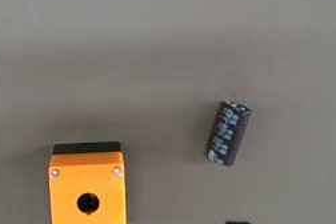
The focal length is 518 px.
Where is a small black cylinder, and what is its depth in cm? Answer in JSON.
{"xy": [228, 131], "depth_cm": 53.3}
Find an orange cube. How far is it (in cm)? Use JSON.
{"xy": [87, 194], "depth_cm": 50.9}
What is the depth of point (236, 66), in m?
0.542
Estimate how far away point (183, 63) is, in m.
0.540
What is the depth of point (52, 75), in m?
0.537
